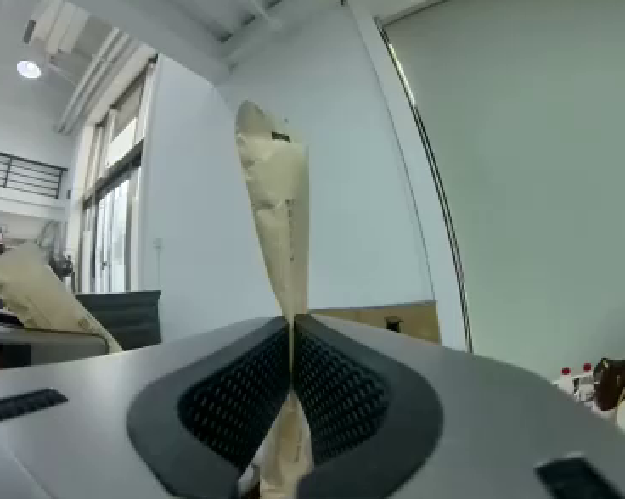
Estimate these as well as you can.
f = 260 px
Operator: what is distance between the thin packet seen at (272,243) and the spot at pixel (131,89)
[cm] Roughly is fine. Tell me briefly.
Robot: Around 566 centimeters.
